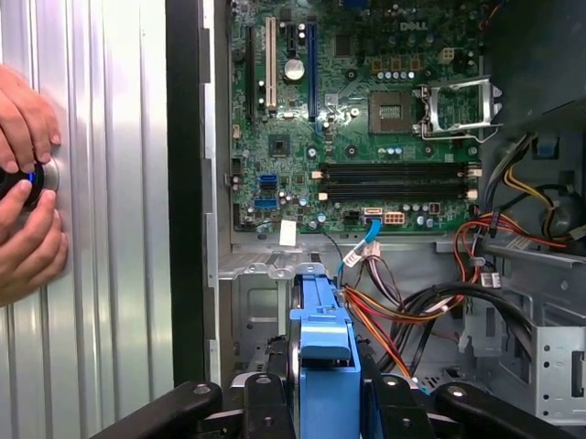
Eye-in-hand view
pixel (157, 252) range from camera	15 in
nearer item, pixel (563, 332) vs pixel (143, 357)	Pixel (563, 332)
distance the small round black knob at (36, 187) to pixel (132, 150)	4 in
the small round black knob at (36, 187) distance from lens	15 in
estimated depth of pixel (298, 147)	14 in
